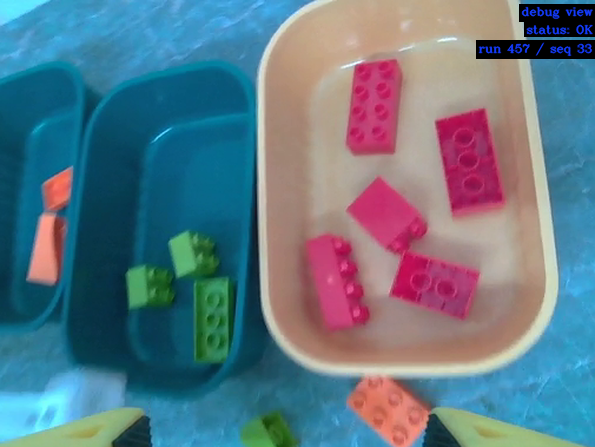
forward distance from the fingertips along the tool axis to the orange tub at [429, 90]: 10.9 in.
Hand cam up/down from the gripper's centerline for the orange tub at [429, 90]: Up.
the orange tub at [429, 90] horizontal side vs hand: Right.
